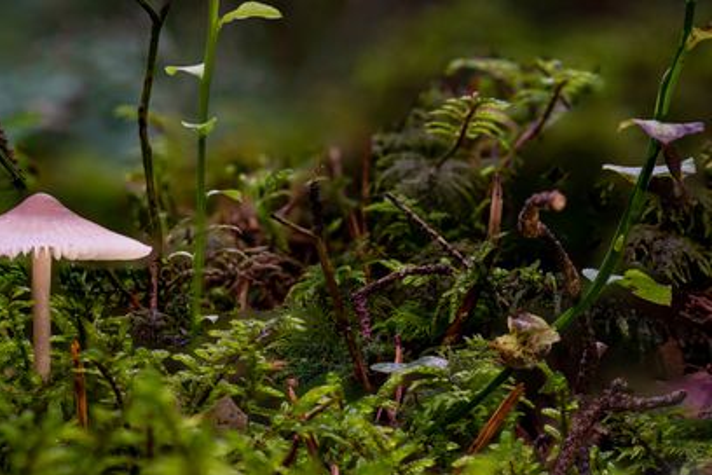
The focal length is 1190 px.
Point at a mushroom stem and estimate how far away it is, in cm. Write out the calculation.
Location: (41, 309)
Edges: (41, 248), (44, 381)
Size in pixels = √((44 - 41)² + (381 - 248)²) = 133 px
Real size ≈ 1.8 cm
Distance = focal length · real size / size in pixels = 1190 · 1.8 / 133 = 16.1 cm
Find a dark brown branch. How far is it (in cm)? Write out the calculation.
Location: (334, 290)
Edges: (309, 184), (369, 392)
Size in pixels = √((369 - 309)² + (392 - 184)²) = 216 px
Real size ≈ 3.0 cm
Distance = focal length · real size / size in pixels = 1190 · 3.0 / 216 = 16.5 cm
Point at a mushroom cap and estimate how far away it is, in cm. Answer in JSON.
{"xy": [37, 236], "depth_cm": 15.8}
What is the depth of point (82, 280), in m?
0.182
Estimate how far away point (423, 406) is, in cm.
16.0
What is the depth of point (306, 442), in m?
0.143
